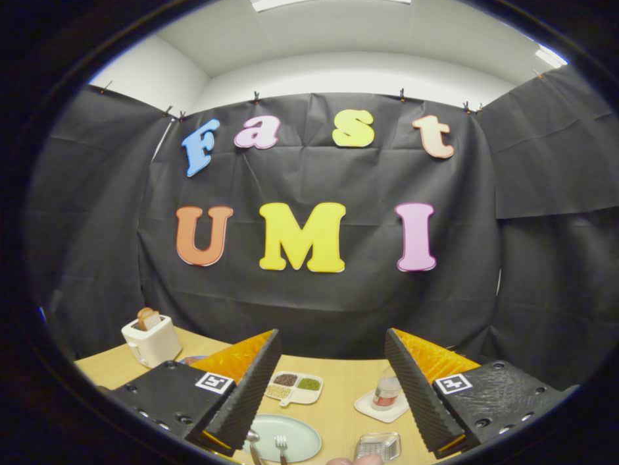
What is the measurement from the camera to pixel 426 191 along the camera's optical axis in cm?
80.5

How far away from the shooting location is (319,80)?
965 mm

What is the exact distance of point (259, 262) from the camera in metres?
0.842

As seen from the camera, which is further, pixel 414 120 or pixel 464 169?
pixel 414 120

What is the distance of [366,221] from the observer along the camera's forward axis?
0.821 m

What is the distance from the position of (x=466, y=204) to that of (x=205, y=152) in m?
1.316

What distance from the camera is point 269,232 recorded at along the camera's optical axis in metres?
0.859

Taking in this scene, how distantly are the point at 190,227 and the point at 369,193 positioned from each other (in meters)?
0.839

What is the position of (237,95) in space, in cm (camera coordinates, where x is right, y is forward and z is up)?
(-48.8, 97.9, 95.7)

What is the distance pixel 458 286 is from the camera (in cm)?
69.2

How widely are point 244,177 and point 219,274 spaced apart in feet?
1.636

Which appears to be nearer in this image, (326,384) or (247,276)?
(326,384)

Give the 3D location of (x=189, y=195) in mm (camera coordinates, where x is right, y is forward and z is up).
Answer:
(-611, 923, 208)

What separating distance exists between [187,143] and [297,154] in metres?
0.684

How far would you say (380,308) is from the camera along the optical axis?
0.742 m

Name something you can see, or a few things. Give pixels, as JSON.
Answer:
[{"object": "wire holder", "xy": [378, 446]}, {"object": "toaster", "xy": [150, 340]}, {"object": "worktop", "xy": [342, 417]}, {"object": "plate", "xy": [299, 433]}]

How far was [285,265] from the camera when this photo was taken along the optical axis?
0.828m

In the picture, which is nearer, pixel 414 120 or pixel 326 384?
pixel 326 384
